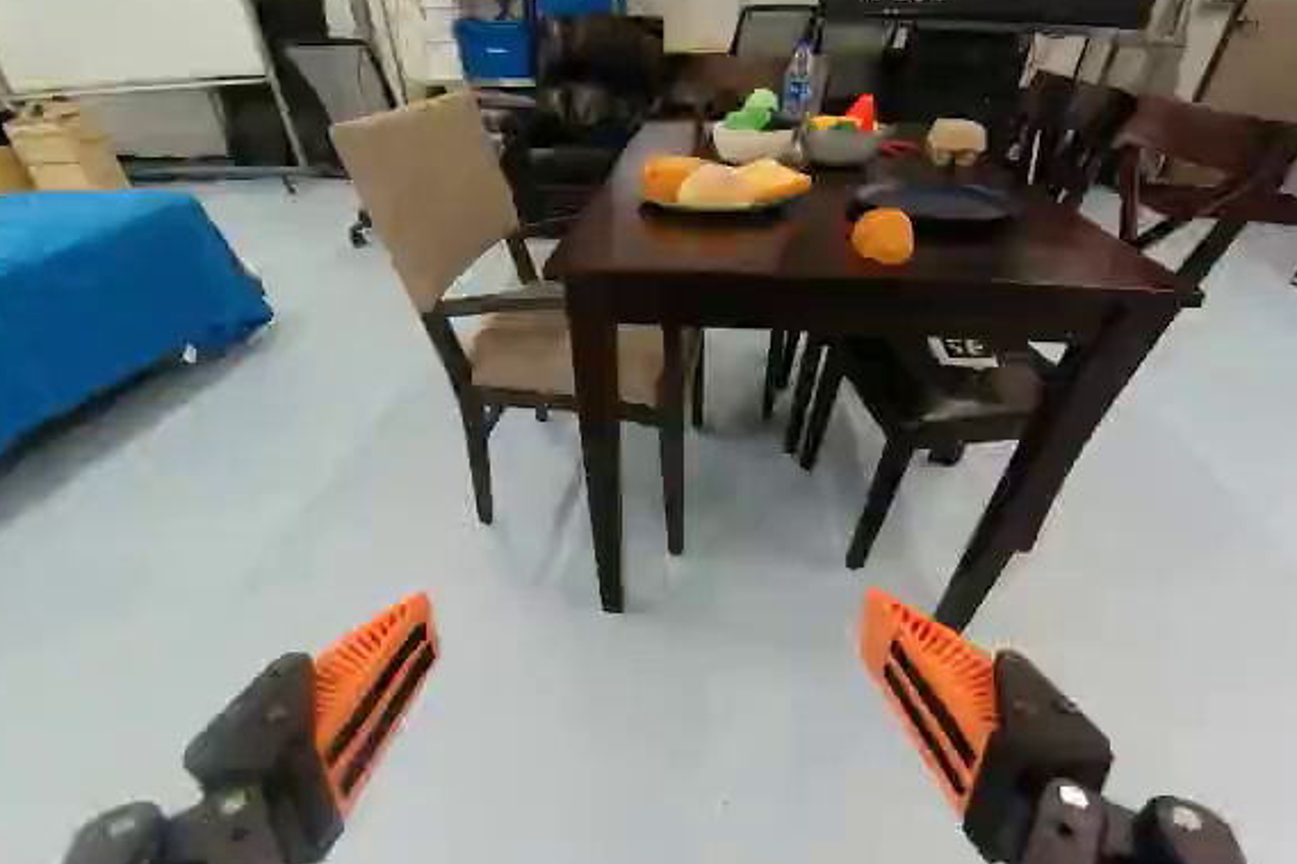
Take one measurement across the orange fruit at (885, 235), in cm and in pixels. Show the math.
Actual size: about 7.5 cm
Edges: (849, 235), (912, 235)
Size in pixels = 912 - 849 = 63 px
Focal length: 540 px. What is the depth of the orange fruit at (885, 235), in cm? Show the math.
Distance = focal length * actual size / size in pixels = 540 * 7.5 / 63 = 64.3 cm
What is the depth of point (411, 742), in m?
0.958
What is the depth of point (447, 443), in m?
1.616
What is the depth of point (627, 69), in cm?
291.5
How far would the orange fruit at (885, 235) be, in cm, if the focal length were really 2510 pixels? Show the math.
Distance = focal length * actual size / size in pixels = 2510 * 7.5 / 63 = 298.8 cm
